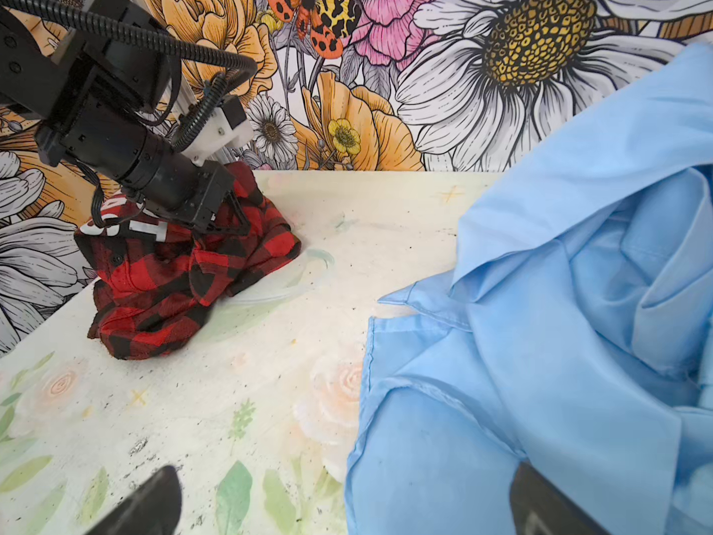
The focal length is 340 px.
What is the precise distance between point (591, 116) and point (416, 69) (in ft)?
0.939

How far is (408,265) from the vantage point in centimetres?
37.5

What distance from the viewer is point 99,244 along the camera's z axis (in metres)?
0.345

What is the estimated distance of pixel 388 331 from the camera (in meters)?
0.315

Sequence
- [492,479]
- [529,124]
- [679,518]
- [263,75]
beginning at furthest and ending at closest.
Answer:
[263,75] → [529,124] → [492,479] → [679,518]

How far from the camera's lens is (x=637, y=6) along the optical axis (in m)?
0.325

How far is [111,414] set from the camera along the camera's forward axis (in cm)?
33.8

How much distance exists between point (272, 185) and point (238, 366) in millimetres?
371

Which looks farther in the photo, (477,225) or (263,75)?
(263,75)

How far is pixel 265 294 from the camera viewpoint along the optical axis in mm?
405

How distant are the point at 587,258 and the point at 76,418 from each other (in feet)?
1.639

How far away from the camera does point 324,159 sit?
2.067 feet

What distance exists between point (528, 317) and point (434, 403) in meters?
0.095

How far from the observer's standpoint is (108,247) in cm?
34.6

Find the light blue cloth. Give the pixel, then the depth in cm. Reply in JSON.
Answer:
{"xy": [601, 312], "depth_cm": 19.6}

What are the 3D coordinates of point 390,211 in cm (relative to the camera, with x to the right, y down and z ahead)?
(4.5, -6.8, 45.7)

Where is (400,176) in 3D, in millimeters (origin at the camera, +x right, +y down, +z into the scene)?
(66, -126, 515)

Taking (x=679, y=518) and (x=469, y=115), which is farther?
(x=469, y=115)
